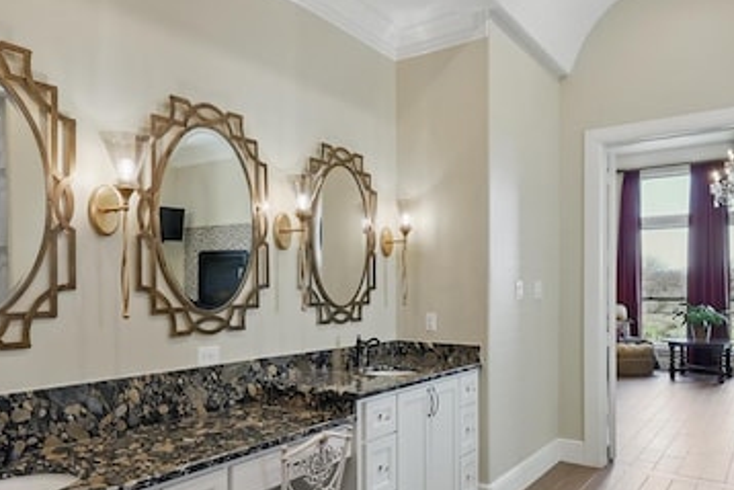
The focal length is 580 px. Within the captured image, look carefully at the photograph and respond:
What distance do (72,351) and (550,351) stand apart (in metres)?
3.53

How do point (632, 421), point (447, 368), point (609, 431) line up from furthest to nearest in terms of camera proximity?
point (632, 421) > point (609, 431) > point (447, 368)

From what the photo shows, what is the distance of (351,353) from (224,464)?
5.46 ft

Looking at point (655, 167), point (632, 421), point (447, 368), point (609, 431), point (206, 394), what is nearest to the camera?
point (206, 394)

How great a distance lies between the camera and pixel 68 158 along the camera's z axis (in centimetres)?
214

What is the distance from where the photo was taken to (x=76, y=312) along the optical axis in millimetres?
2120

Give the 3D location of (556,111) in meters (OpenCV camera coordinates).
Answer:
(1.47, -1.02, 4.82)

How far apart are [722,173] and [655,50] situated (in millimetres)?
4731

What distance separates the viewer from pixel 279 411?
263 cm

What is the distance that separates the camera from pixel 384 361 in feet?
12.6

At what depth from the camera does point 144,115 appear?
2.45 meters

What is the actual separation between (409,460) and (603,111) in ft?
10.4

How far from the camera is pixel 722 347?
8671 mm

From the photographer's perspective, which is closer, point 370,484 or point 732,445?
point 370,484

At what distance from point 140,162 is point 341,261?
1.50m

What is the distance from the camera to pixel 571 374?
4622mm

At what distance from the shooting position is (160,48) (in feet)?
8.36

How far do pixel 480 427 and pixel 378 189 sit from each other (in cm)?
168

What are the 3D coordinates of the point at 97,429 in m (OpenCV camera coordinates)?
(-1.03, 0.71, 2.11)

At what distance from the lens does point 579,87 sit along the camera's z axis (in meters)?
4.81

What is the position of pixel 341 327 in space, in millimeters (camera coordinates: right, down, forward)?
(-164, 509, 3523)

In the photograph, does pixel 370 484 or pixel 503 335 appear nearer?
pixel 370 484
